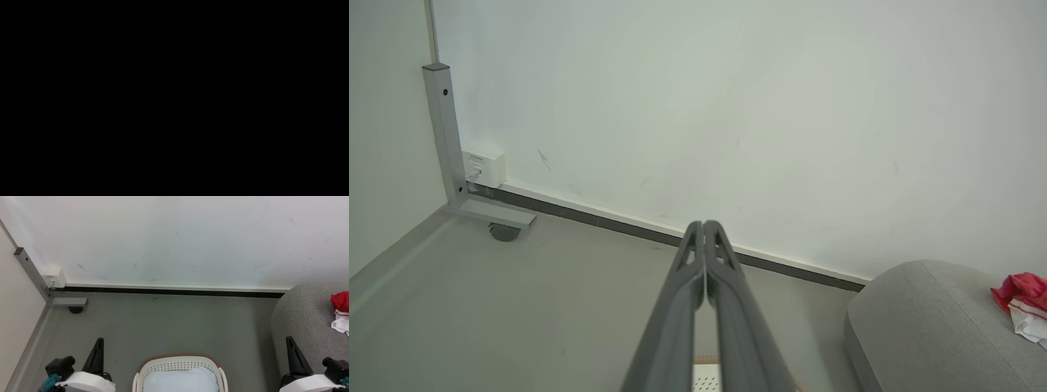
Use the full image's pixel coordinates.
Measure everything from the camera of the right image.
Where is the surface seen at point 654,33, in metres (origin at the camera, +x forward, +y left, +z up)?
(0.506, 0.079, 0.296)

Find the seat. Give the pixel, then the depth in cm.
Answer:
(927,327), 45.4 cm

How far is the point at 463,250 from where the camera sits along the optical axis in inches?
21.69

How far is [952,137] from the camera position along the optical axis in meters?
0.609

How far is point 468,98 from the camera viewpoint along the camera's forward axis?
1.838ft

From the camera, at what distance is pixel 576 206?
69.7cm

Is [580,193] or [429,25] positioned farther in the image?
[580,193]

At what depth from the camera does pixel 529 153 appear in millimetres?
628

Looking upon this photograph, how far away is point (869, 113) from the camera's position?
0.585m

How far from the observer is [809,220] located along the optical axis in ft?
2.424

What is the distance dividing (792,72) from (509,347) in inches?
28.91

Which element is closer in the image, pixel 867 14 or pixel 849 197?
pixel 867 14

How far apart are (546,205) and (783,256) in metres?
0.682

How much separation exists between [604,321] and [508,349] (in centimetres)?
16.5

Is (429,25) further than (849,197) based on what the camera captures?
No

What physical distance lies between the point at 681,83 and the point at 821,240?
1.936ft

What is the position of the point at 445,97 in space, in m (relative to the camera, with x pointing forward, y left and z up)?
(0.441, 0.432, 0.159)

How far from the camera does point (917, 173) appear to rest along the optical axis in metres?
0.661
